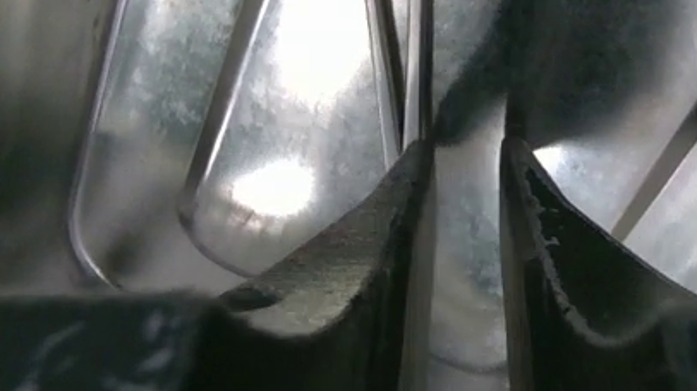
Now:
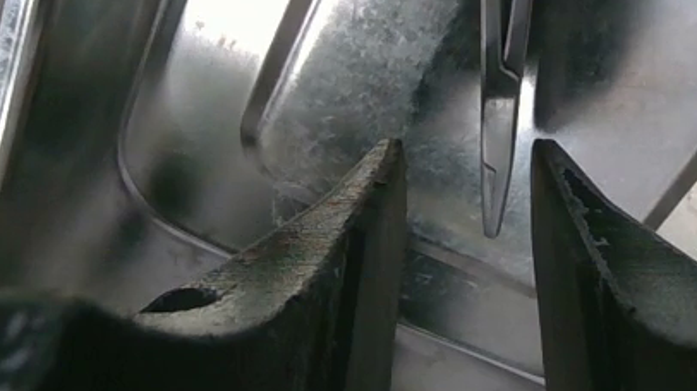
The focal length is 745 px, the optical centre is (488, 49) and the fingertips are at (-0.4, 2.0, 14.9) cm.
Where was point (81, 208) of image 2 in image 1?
[33, 288]
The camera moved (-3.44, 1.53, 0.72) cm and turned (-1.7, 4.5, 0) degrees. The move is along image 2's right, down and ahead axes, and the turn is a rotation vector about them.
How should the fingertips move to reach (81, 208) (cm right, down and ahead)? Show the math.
Same point in image 1: (33, 288)
Lens distortion: small
Corrected for the turn = (33, 288) rotated by (1.7, -4.5, 0) degrees = (-47, 276)
Disparity in x = -47 - 81 = -128 px
Pixels from centre = -47 - 488 = -535 px
Depth = (focal length * move right - pixels from centre * move ahead) / disparity = (745 * (-3.44) - (-535) * 0.72) / (-128) = (-2562.8 - (-385.2)) / (-128) = -2177.6 / (-128) = 17.0 cm
Right of the camera = (x - centre x) * depth / focal length = (81 - 488) * 17.0 / 745 = -9.3 cm
Down from the camera = (y - centre y) * depth / focal length = (208 - 49) * 17.0 / 745 = 3.6 cm
From the fingertips = (right, down, depth) - fingertips = (-9.3, 3.6, 17.0) - (-0.4, 2.0, 14.9) = (-8.9, 1.6, 2.1) cm
If I closed now, would that point be between the fingertips? no
